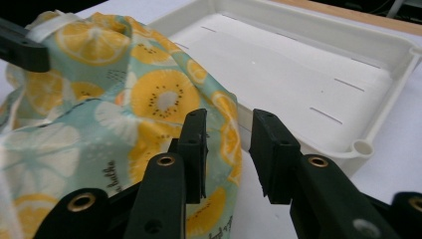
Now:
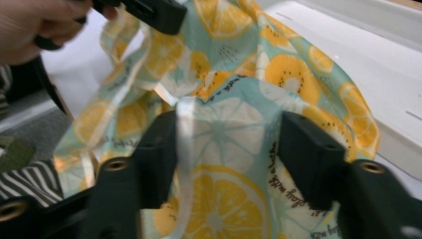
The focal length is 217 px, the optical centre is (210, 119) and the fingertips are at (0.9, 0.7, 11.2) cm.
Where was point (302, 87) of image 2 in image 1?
[180, 98]
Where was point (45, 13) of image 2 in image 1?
out of view
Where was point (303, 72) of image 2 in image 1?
[181, 83]
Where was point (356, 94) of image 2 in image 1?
[224, 102]
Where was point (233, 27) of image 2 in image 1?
[111, 51]
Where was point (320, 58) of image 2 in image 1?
[196, 70]
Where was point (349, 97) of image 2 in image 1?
[218, 105]
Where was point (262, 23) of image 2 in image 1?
[134, 42]
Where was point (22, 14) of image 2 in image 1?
out of view
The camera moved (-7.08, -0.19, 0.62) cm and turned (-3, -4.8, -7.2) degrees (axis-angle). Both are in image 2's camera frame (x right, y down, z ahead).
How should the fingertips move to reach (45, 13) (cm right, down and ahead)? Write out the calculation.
Same point in image 1: out of view, so can't triangulate
Depth: about 14.8 cm
Right of the camera: about -11.4 cm
Down from the camera: about -7.3 cm
From the fingertips = (right, down, depth) - fingertips = (-11.4, -7.3, 14.8) - (0.9, 0.7, 11.2) = (-12.3, -8.0, 3.6) cm
Is that point where the fingertips would close? no
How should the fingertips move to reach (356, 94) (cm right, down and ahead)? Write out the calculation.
Same point in image 1: (224, 102)
Lens distortion: small
Corrected for the turn = (224, 102) rotated by (3, 4.8, 7.2) degrees = (245, 93)
Shift in x = 245 - 356 = -111 px
Pixels from centre = 245 - 210 = 35 px
Depth = (focal length * move right - pixels from centre * move ahead) / shift = (217 * (-7.08) - 35 * 0.62) / (-111) = (-1536.36 - 21.7) / (-111) = -1558.06 / (-111) = 14.0 cm
Right of the camera = (x - centre x) * depth / focal length = (356 - 210) * 14.0 / 217 = 9.4 cm
Down from the camera = (y - centre y) * depth / focal length = (94 - 119) * 14.0 / 217 = -1.6 cm
From the fingertips = (right, down, depth) - fingertips = (9.4, -1.6, 14.0) - (0.9, 0.7, 11.2) = (8.5, -2.3, 2.8) cm
Is that point where the fingertips would close? no
